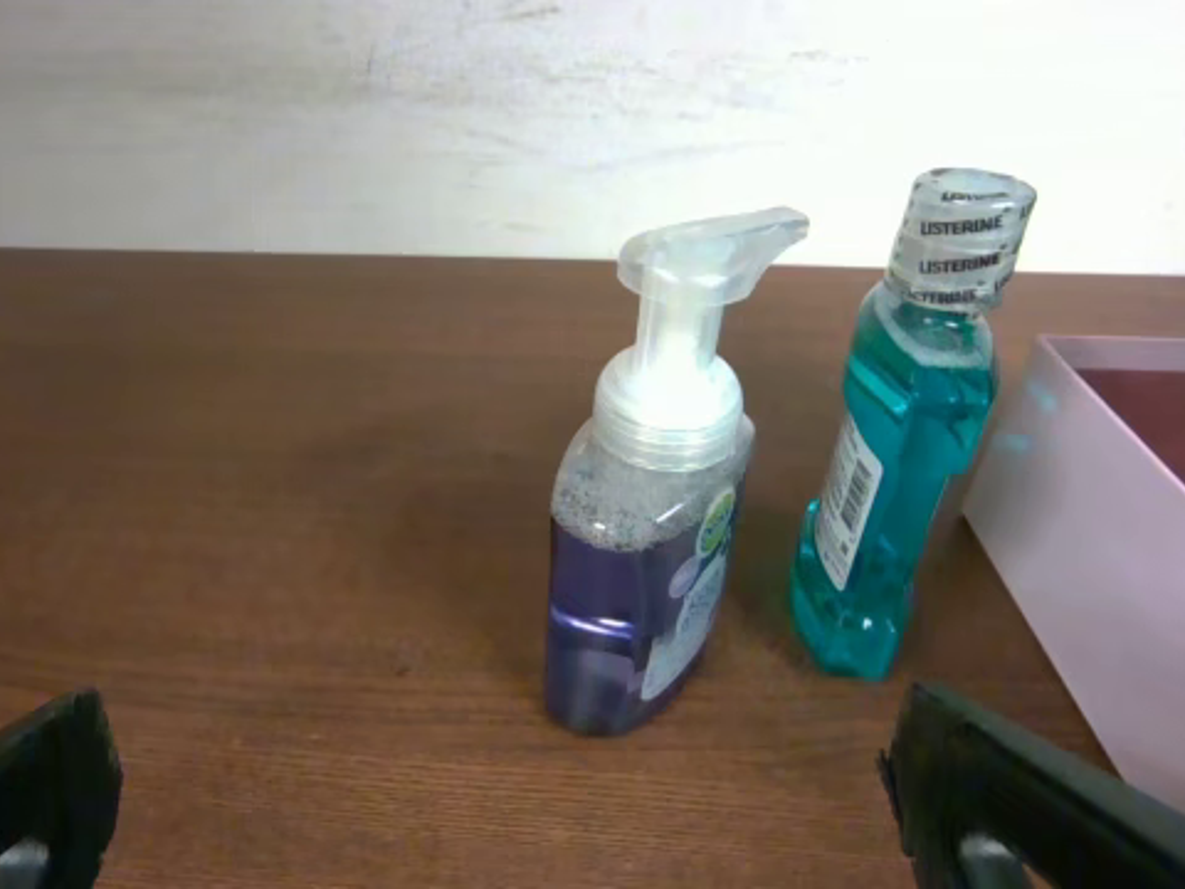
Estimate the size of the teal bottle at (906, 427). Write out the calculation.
Actual span ≈ 17.3 cm
Endpoints: (840, 672), (976, 172)
Span in the image = √((976 − 840)² + (672 − 172)²) = 518 px
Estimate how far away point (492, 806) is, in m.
0.252
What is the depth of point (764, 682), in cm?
29.1
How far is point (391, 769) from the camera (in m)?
0.264
